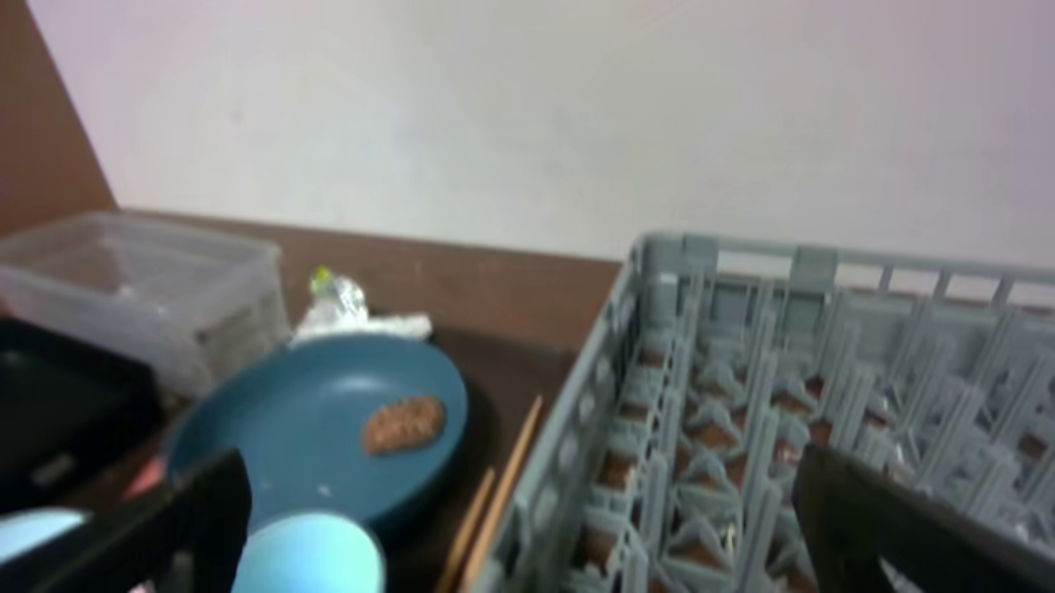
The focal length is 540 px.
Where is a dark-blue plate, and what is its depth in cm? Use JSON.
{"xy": [287, 412], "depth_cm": 42.9}
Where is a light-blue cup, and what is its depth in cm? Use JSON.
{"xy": [309, 554], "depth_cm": 25.2}
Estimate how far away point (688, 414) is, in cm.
40.7
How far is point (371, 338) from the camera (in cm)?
44.7
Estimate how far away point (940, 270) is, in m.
0.416
